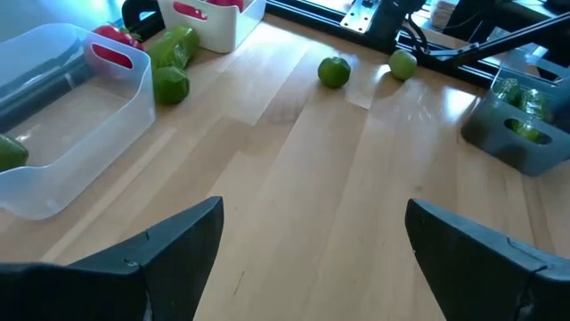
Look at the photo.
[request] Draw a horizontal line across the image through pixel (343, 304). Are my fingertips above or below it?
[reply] above
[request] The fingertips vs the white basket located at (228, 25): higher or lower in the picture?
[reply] lower
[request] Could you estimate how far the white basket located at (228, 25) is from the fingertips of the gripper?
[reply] 16.6in
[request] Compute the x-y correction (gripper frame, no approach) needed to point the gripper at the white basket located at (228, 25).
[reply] 4.1in to the left, 4.1in up
